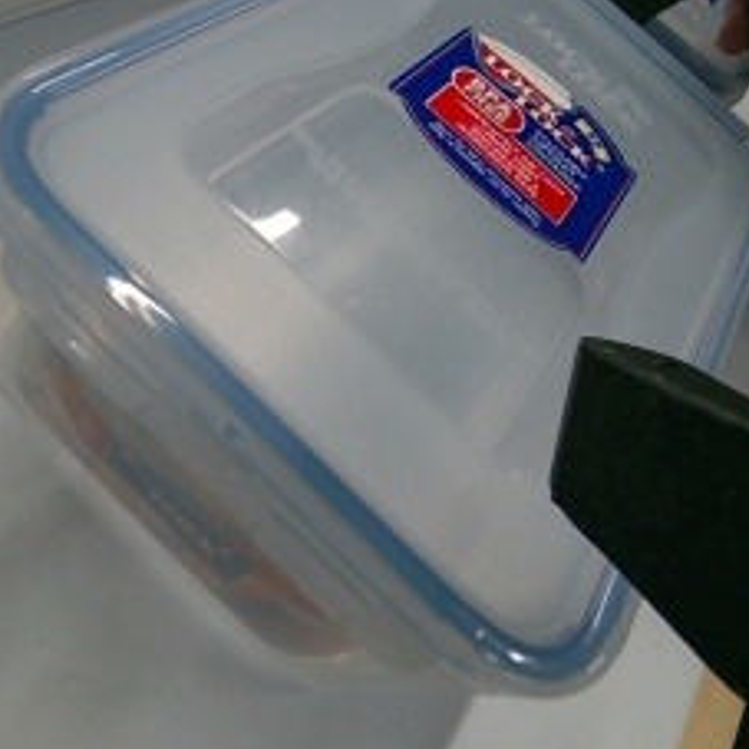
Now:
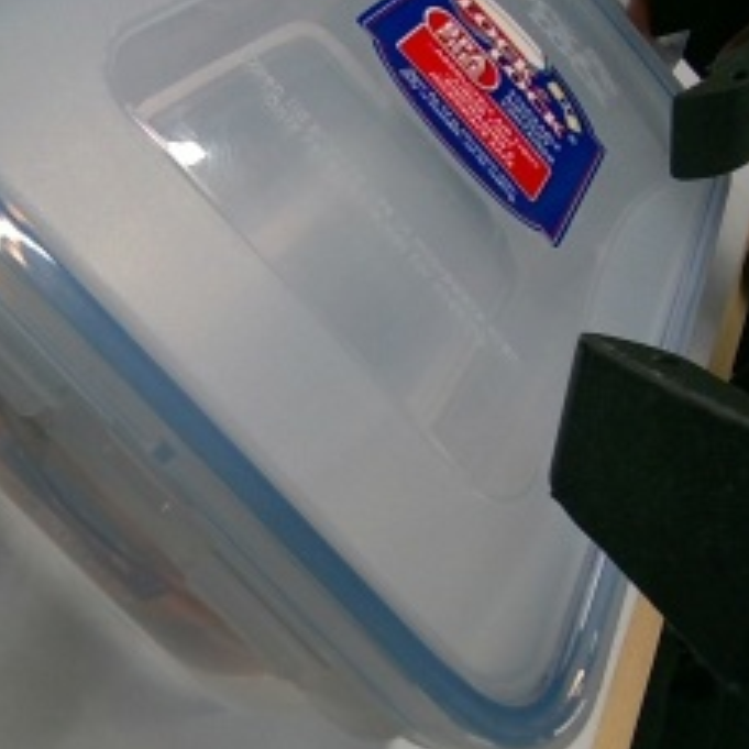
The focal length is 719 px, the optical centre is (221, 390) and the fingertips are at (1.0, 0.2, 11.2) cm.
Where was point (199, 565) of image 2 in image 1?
[262, 526]
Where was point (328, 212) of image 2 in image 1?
[366, 247]
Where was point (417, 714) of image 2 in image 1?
[447, 646]
